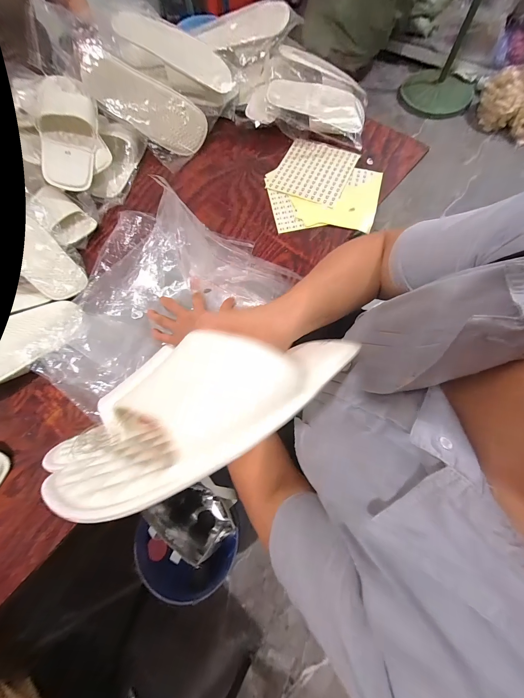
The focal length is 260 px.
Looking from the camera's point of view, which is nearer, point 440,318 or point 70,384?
point 440,318

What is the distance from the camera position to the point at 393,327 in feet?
0.841

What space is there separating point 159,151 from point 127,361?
1.690ft

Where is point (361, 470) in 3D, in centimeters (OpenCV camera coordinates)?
(8.0, 9.9, 21.0)

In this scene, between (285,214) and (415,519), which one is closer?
(415,519)

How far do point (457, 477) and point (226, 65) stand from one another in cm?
87.7

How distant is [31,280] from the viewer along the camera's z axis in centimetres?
46.3

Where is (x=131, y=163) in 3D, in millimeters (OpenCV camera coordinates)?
(-301, -428, 595)

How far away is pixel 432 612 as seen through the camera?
0.441ft

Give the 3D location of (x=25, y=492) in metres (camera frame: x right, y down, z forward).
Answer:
(-0.359, 0.217, 0.392)

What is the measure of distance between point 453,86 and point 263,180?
81.25 inches

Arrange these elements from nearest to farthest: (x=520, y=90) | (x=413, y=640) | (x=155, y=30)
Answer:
1. (x=413, y=640)
2. (x=155, y=30)
3. (x=520, y=90)

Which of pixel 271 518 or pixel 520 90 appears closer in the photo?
pixel 271 518

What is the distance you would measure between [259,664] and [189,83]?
1.620m

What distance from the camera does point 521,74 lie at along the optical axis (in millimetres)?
1464

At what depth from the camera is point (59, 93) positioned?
513 millimetres

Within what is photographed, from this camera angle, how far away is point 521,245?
187mm

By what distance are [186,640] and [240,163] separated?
1325 mm

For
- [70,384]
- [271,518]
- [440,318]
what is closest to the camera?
[440,318]

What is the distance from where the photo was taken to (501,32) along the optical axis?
4.924ft

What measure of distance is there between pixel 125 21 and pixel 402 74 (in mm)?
2278

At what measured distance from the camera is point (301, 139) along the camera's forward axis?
613mm

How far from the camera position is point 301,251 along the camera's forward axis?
52.2 centimetres
